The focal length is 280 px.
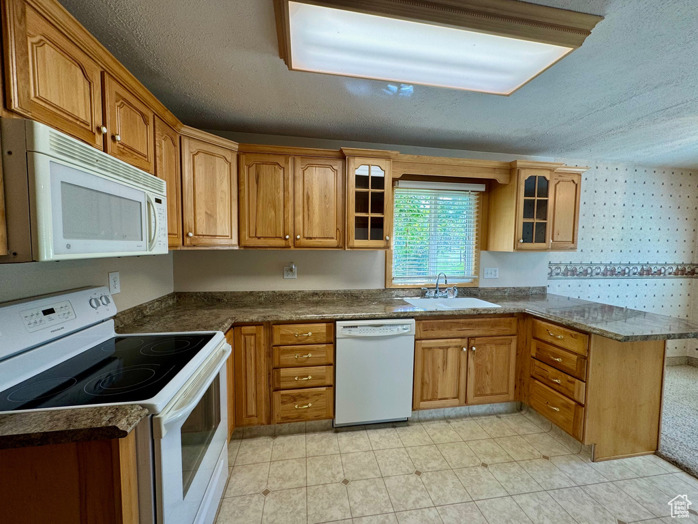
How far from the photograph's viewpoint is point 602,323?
1.81m

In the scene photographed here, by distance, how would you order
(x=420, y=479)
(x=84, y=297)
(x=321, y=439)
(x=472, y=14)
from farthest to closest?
1. (x=321, y=439)
2. (x=420, y=479)
3. (x=84, y=297)
4. (x=472, y=14)

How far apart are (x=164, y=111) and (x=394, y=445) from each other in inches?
102

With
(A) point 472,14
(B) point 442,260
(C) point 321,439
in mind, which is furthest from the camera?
(B) point 442,260

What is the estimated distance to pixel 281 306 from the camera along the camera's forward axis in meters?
2.33

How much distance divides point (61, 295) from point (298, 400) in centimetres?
150

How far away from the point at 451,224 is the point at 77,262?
2798 mm

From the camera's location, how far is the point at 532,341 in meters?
2.29

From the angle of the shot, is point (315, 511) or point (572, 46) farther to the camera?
point (315, 511)

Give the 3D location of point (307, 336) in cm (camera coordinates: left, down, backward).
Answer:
(30, 54, -204)

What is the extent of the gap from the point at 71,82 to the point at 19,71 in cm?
22

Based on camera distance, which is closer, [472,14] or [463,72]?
[472,14]

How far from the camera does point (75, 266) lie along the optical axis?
1.39 meters

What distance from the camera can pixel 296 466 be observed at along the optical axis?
1.80 m

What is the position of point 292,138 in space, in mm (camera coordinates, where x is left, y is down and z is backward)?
(492, -1076, -2451)

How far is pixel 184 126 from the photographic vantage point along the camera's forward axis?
1.79 meters

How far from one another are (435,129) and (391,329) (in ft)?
5.34

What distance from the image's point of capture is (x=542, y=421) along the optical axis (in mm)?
2262

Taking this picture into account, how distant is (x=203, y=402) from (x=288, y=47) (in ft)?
5.28

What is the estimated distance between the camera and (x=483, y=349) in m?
2.29

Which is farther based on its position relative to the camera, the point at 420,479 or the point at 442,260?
the point at 442,260

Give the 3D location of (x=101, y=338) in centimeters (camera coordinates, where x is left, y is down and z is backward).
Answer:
(124, 38, -140)

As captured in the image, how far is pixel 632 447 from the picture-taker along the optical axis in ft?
6.27
